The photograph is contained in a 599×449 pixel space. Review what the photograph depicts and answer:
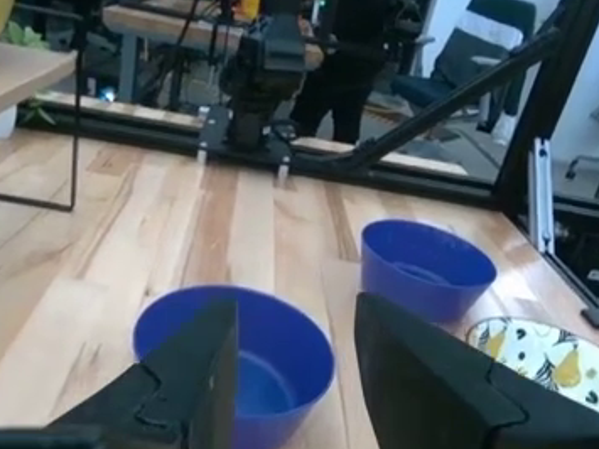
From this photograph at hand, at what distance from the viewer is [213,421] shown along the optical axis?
0.243 feet

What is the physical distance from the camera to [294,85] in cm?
68.2

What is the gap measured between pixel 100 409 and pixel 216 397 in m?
0.020

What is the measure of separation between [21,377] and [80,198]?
0.892ft

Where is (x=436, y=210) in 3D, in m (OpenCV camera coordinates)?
(0.182, -0.019, 0.755)

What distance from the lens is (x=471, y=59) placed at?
346.0 centimetres

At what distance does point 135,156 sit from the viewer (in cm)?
70.3

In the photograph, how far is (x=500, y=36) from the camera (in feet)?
11.450

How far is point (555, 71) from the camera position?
0.710 meters

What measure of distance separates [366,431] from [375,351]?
0.284 m

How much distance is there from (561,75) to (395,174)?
0.238 m

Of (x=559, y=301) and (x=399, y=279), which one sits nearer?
(x=399, y=279)

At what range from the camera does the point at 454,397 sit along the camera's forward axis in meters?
0.069

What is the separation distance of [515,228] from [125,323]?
1.823ft

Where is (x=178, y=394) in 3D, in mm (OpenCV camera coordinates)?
(-15, 20, 65)

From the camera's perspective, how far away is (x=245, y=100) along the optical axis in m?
0.698

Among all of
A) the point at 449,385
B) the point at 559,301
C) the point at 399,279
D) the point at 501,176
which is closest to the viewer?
the point at 449,385

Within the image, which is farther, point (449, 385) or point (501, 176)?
point (501, 176)

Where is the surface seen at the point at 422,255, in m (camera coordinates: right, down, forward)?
(0.122, 0.032, 0.564)

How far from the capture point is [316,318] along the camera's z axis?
0.457 m

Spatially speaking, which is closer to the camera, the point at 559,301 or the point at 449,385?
the point at 449,385

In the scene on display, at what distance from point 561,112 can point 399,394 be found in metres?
0.743

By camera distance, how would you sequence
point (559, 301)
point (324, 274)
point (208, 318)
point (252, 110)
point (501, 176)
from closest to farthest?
point (208, 318) < point (324, 274) < point (559, 301) < point (252, 110) < point (501, 176)
